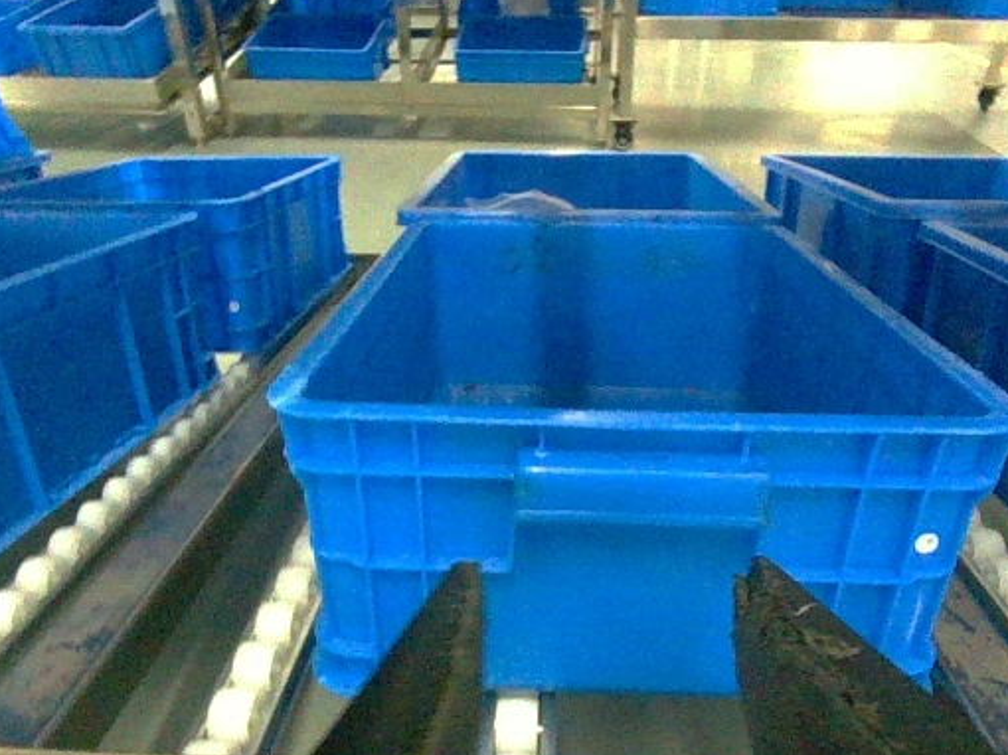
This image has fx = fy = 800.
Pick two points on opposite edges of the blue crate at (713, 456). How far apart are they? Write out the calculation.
Physical size ≈ 30.1 cm
Edge pixels: (291, 456), (1005, 456)
Size in the image = 1005 - 291 = 714 px
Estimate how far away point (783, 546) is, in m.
0.350
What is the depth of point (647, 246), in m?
0.705
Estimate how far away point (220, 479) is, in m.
0.580
